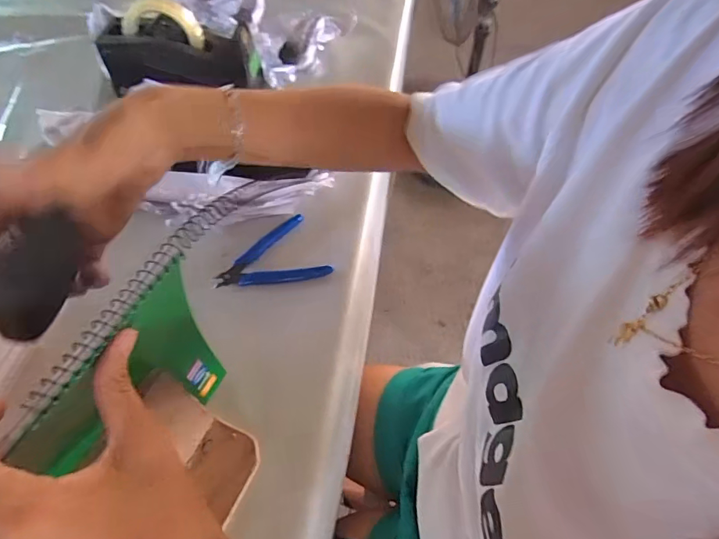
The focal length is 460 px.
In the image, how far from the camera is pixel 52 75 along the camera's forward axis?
2.231 ft

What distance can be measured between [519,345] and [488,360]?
3.7 cm

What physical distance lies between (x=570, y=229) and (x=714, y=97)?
0.09 m

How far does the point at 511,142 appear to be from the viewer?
1.031 ft

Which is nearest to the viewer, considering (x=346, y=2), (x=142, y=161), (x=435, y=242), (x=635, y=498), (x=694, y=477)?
(x=694, y=477)

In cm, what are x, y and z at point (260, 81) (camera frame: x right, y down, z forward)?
(-14.0, -26.7, 64.2)

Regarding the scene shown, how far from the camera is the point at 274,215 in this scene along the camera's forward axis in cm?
51.6

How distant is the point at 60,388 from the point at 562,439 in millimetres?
242

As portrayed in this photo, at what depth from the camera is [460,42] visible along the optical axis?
4.166 ft

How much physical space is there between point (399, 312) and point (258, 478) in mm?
993

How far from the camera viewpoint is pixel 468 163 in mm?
388

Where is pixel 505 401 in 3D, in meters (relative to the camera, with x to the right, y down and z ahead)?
(0.096, 0.087, 0.304)

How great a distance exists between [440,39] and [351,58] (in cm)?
65.1

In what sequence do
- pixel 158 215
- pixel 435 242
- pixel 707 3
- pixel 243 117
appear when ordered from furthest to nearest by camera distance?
pixel 435 242 → pixel 158 215 → pixel 243 117 → pixel 707 3

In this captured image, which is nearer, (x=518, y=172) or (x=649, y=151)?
(x=649, y=151)

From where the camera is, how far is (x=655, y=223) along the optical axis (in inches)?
7.88

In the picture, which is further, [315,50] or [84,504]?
[315,50]

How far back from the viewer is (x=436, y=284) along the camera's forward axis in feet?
4.56

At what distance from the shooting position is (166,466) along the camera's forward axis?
0.21 m

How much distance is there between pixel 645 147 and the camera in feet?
0.74

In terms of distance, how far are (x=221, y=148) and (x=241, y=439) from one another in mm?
234

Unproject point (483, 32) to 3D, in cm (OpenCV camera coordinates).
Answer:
(34.4, -66.1, 127.0)

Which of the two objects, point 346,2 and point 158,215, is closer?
point 158,215
